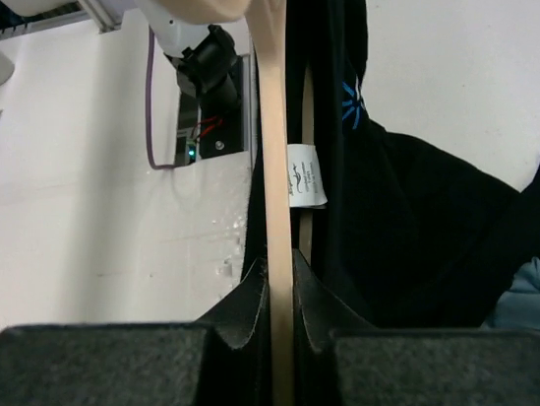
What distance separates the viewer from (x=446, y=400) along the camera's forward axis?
3.0cm

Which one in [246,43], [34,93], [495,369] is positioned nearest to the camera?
[495,369]

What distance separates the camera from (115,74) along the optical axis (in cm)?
74.2

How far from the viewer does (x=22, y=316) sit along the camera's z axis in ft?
1.871

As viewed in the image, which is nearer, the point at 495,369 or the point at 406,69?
the point at 495,369

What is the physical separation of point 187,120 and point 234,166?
131mm

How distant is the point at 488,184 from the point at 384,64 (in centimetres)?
25.2

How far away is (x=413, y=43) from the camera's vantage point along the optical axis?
0.606m

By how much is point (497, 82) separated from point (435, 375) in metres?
0.628

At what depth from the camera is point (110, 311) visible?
1.763 ft

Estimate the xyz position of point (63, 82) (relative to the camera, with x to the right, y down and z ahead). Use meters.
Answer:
(-0.405, -0.236, 0.771)

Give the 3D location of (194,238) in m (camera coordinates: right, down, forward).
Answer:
(-0.106, 0.051, 0.551)

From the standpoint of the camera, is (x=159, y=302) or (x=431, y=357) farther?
(x=159, y=302)

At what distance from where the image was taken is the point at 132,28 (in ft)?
2.583

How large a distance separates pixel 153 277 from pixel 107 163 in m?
0.229

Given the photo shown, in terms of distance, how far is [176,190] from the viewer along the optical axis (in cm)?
59.4

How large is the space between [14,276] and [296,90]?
2.042 feet

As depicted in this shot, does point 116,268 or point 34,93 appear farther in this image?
point 34,93

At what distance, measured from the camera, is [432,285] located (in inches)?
16.78

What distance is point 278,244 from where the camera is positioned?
108mm

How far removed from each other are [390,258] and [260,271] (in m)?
0.356

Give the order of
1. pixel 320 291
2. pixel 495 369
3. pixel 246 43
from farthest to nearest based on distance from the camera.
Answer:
pixel 246 43 → pixel 320 291 → pixel 495 369

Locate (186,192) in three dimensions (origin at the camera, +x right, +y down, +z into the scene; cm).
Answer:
(-12.5, -1.5, 58.8)
